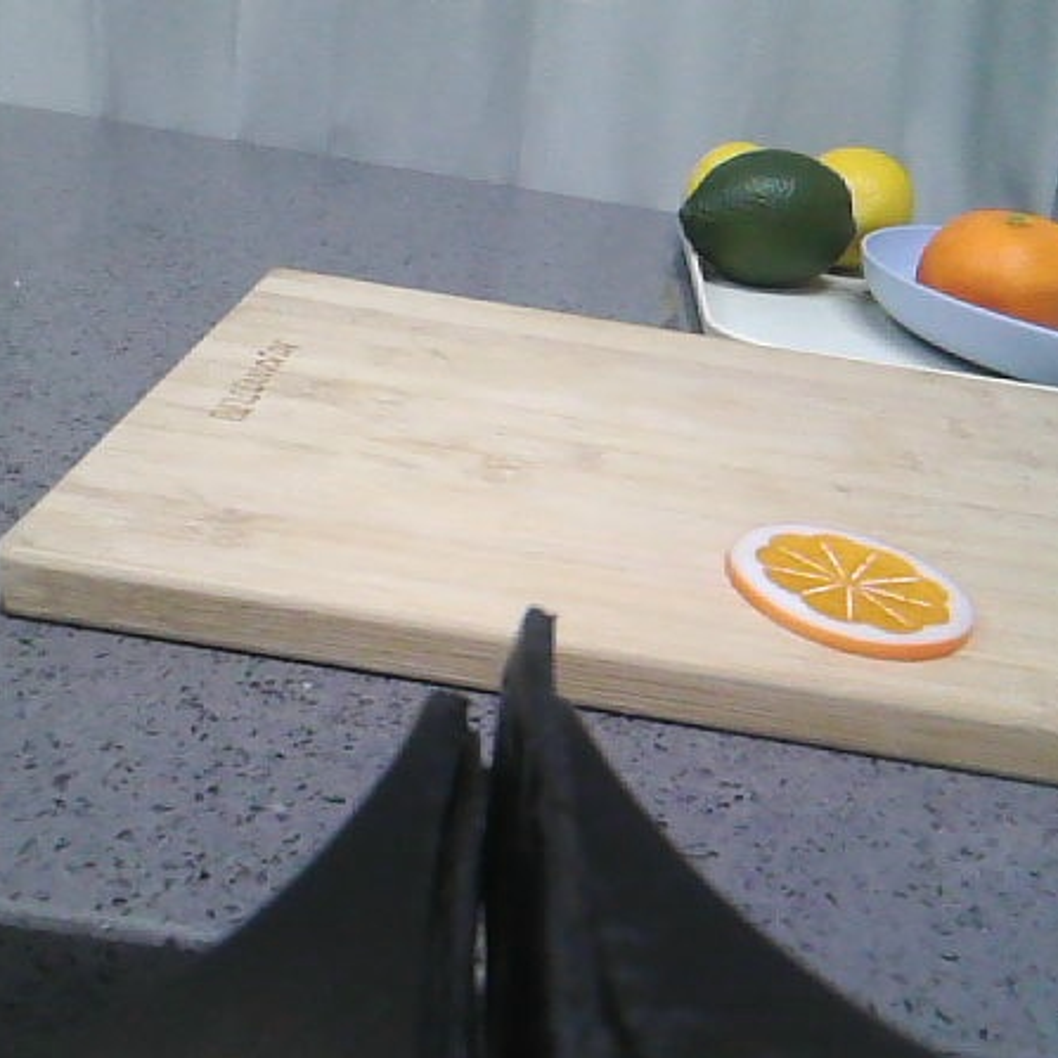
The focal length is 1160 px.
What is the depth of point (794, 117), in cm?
73.6
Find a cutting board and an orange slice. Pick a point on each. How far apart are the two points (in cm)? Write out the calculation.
Cutting board: pixel (372, 472), depth ≈ 31.3 cm
Orange slice: pixel (846, 590), depth ≈ 28.1 cm
Difference across the image ≈ 12.2 cm
Depth difference = 31.3 - 28.1 = 3.2 cm
Straight-line distance = sqrt(difference across the image^2 + depth difference^2) = sqrt(12.2^2 + 3.2^2) = 12.6 cm
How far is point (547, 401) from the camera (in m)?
0.377
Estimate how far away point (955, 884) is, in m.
0.225
